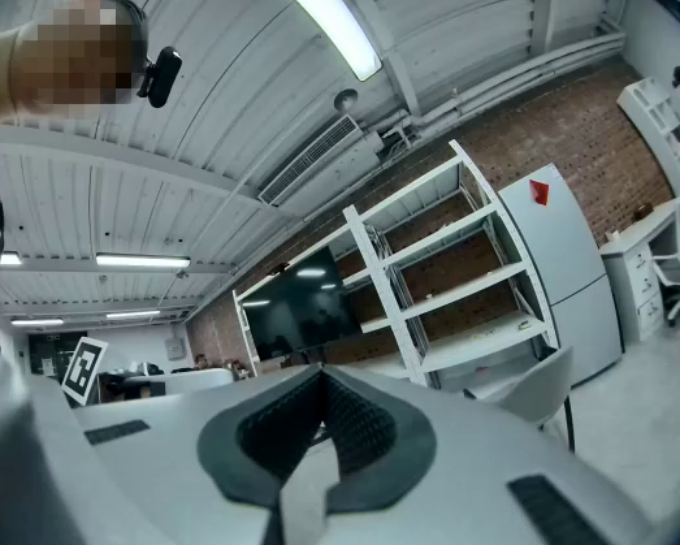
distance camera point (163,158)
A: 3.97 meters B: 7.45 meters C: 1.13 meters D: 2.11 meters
C
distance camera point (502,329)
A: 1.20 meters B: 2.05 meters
A
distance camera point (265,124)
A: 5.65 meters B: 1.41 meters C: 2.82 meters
B
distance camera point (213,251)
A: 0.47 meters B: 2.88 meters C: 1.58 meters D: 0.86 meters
B
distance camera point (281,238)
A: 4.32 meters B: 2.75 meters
B
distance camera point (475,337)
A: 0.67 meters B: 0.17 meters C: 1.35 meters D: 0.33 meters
C
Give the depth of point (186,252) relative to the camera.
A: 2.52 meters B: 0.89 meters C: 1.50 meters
A
